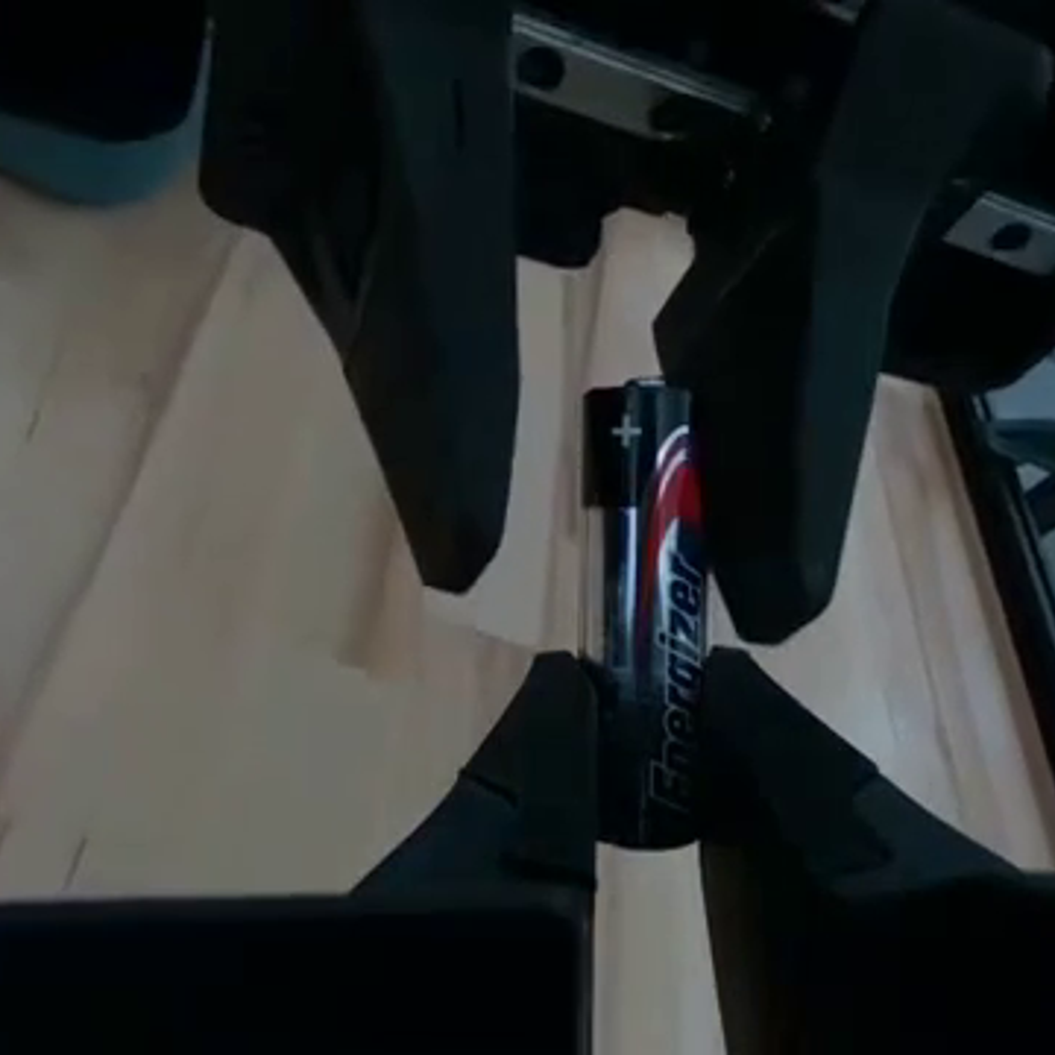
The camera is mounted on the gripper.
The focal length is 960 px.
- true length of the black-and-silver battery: 5 cm
